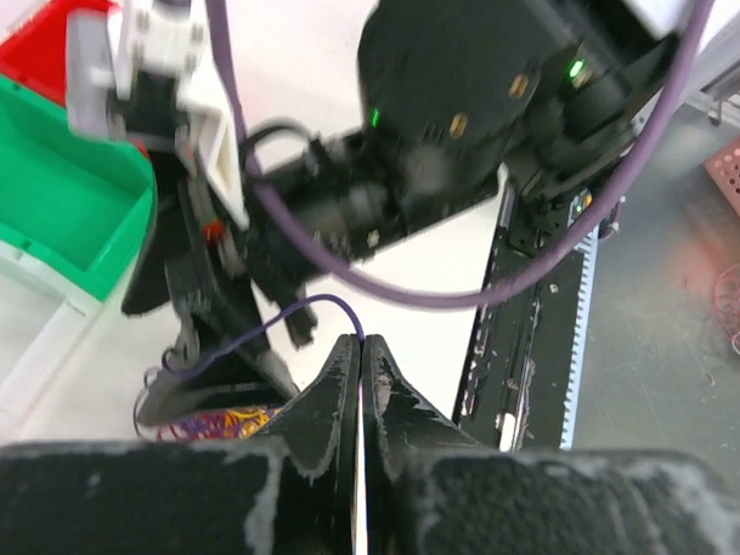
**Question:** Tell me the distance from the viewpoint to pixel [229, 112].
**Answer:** Around 16.8 centimeters.

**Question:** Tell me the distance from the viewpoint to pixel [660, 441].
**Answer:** Around 57.9 centimeters.

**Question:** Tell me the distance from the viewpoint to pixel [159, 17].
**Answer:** Around 14.0 centimeters.

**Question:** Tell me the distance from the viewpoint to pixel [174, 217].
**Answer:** Around 25.3 centimeters.

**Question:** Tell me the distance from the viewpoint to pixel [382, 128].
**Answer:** Around 16.5 centimeters.

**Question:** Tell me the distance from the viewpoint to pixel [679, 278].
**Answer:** Around 66.5 centimeters.

